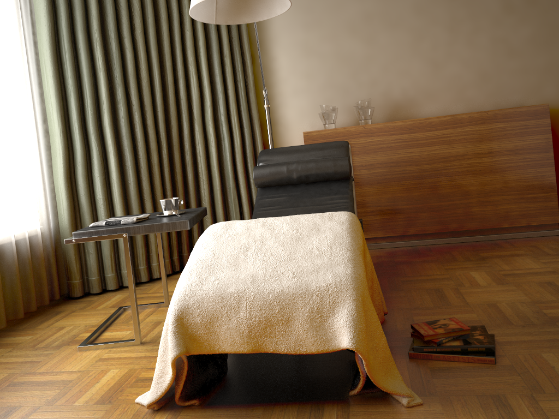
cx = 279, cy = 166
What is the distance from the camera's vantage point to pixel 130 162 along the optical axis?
10.3 feet

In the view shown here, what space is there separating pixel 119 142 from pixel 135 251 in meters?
0.72

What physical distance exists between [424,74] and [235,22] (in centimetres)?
198

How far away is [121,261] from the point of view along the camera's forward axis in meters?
3.09

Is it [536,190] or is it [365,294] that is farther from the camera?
[536,190]

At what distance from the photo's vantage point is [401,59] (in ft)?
12.5

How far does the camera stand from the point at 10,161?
2.65 meters

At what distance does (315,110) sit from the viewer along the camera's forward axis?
3.93 metres

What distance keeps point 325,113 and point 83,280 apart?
6.55ft

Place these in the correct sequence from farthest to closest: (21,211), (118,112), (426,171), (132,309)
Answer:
(426,171)
(118,112)
(21,211)
(132,309)

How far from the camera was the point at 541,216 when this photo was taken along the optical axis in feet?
10.8

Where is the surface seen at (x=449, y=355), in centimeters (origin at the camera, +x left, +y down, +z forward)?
(-58, 64, 164)

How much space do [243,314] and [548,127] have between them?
272 cm

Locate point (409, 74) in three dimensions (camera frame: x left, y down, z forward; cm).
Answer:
(-102, -72, 380)

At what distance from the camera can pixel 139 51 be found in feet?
10.7

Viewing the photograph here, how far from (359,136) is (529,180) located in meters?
1.18

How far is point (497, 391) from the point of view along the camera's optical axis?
1415mm

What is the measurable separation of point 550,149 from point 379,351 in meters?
2.47

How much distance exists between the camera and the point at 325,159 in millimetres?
2774

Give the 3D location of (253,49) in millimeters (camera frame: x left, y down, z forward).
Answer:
(214, -965, 3984)

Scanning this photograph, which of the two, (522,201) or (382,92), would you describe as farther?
(382,92)

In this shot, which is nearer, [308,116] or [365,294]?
[365,294]

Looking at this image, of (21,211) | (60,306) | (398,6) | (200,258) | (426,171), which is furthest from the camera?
(398,6)
